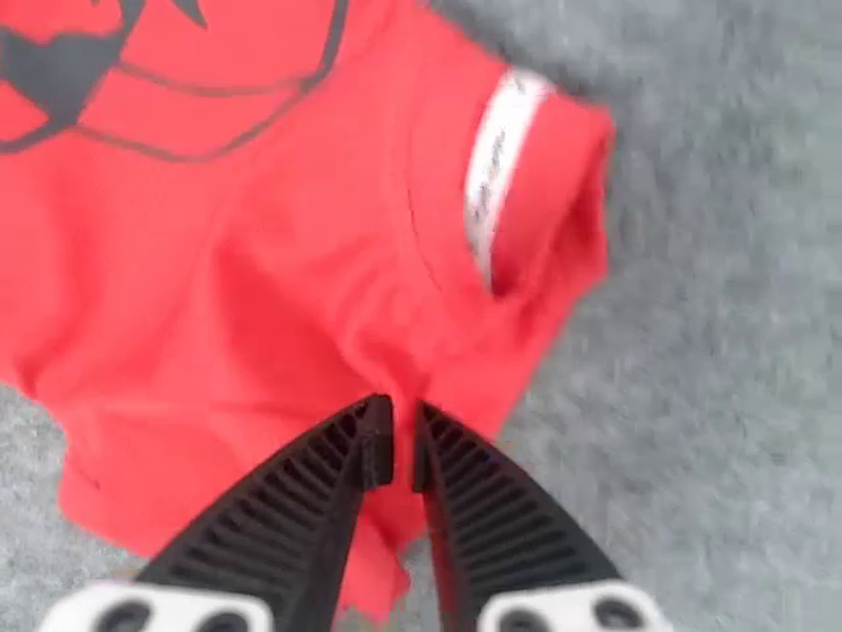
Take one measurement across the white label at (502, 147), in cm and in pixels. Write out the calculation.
Physical size ≈ 4.7 cm
Endpoints: (472, 251), (525, 72)
Size in the image = sqrt((525 - 472)^2 + (251 - 72)^2) = 187 px
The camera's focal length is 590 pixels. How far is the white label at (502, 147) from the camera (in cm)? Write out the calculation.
Distance from the camera = focal length * physical size / size in the image = 590 * 4.7 / 187 = 14.8 cm
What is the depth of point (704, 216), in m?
0.189
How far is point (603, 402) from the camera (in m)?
0.203
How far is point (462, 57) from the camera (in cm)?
15.3
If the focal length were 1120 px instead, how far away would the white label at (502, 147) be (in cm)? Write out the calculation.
Distance from the camera = focal length * physical size / size in the image = 1120 * 4.7 / 187 = 28.1 cm
